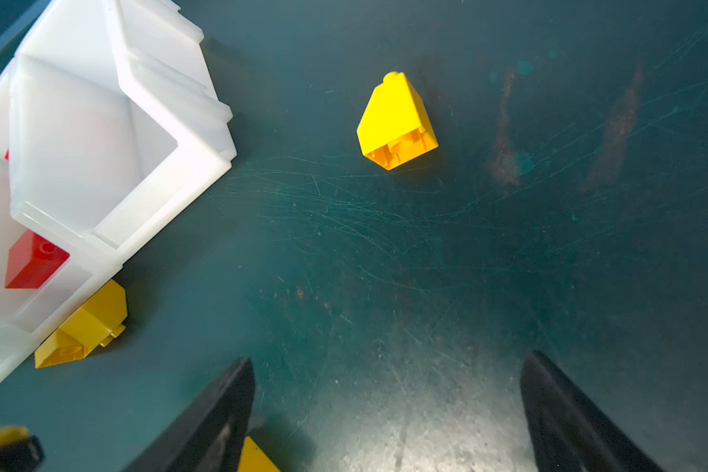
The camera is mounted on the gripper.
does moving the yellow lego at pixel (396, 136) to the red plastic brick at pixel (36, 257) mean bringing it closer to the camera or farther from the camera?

farther

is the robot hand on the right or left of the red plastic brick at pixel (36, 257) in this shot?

right

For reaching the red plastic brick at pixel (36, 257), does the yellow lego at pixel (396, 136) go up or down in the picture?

down

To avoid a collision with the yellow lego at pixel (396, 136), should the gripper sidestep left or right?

left

